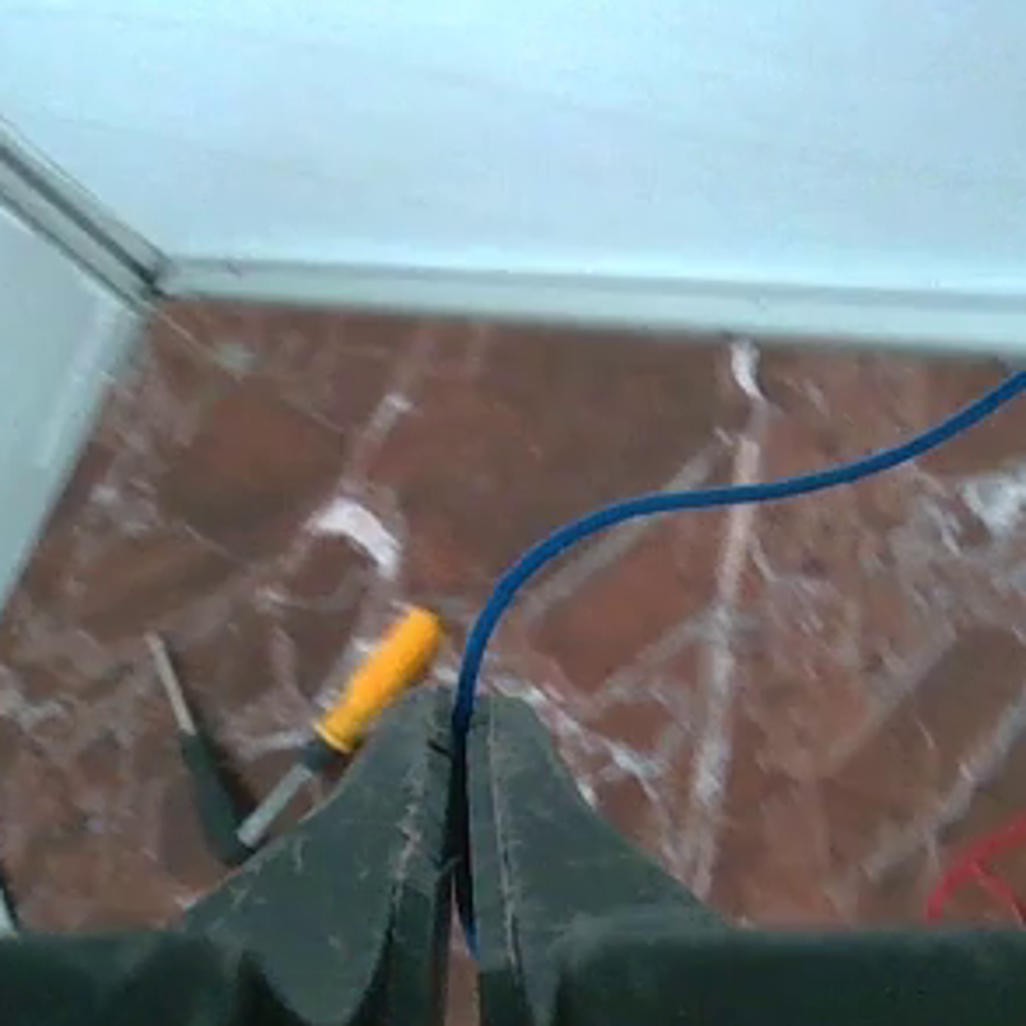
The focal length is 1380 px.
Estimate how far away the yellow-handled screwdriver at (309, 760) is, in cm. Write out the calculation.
Physical size ≈ 13.3 cm
Edge pixels: (240, 838), (436, 619)
Apparent size = √((436 - 240)² + (838 - 619)²) = 294 px
Depth = focal length · physical size / apparent size = 1380 · 13.3 / 294 = 62.4 cm
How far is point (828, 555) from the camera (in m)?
0.541
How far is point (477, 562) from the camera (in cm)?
62.8
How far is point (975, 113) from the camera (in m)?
0.456
